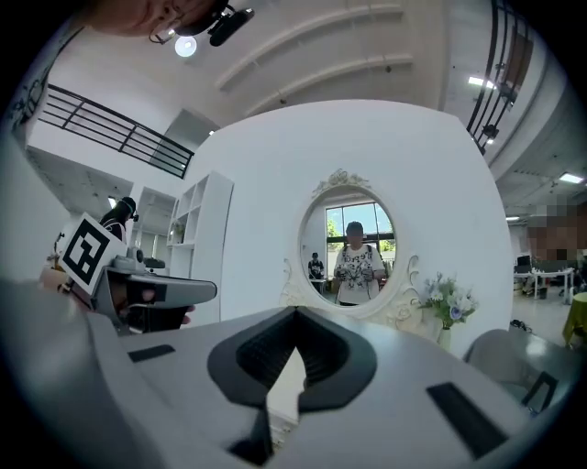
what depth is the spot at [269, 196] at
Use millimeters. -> 901 mm
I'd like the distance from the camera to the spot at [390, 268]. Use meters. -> 0.498 m
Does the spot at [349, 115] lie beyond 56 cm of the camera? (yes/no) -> Yes
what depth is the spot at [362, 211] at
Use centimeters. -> 60.3 cm
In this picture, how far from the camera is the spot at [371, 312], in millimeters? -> 487 mm
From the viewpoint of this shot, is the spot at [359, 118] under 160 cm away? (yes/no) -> Yes
